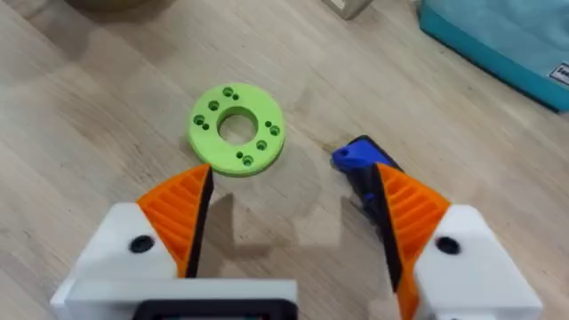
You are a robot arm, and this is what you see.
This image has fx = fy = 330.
From the camera's viewpoint, the closer of the point at [16, 200] and the point at [386, 100] is the point at [16, 200].
The camera sees the point at [449, 53] at a depth of 38.6cm.
In the depth comparison of the point at [206, 272] and the point at [491, 243], the closer one is the point at [491, 243].
Relative to the camera, the point at [274, 156] sits at a depth of 29.9cm.
